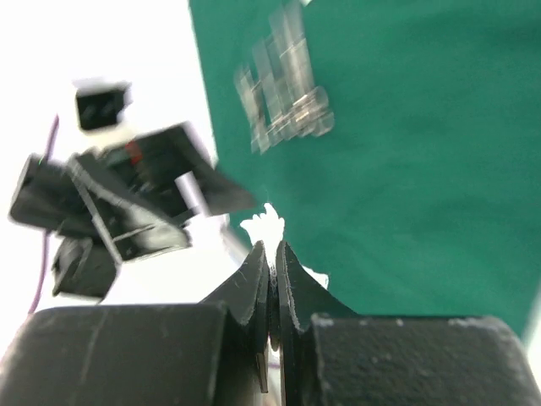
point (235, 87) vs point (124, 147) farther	point (235, 87)
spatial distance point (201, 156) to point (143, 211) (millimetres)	96
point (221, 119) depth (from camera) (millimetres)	589
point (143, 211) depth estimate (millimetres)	256
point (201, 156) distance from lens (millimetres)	330
